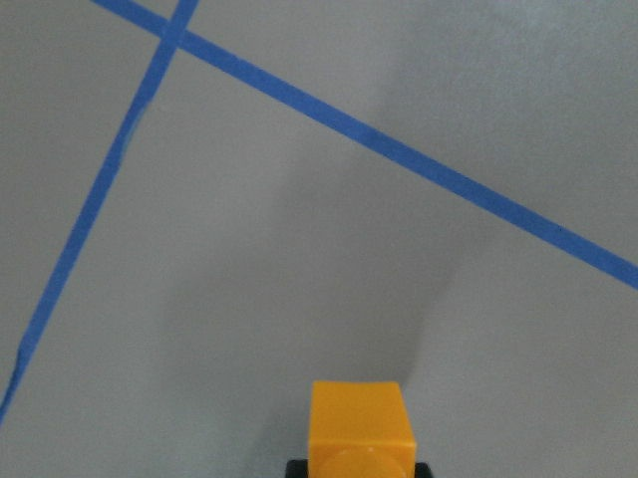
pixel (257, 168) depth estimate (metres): 0.231
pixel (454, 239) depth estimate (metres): 0.225
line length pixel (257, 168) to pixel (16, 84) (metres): 0.137
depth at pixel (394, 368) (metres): 0.232
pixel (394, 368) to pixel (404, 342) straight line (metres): 0.015
